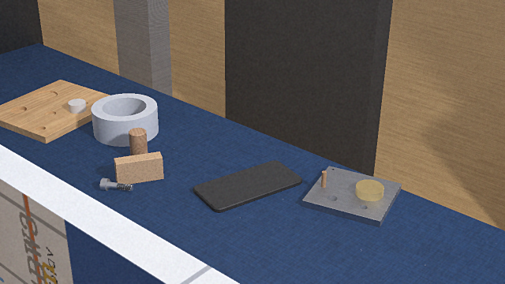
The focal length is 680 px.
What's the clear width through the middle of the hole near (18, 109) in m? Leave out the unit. 0.03
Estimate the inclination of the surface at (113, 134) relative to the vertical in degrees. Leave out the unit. 0
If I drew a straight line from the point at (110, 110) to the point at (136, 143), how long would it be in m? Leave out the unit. 0.15
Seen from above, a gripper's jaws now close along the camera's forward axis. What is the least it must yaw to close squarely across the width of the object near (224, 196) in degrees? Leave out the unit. 34
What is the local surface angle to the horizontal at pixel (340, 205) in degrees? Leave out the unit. 1
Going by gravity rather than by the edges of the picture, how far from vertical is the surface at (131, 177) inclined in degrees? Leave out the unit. 0
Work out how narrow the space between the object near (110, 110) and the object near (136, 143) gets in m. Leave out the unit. 0.03
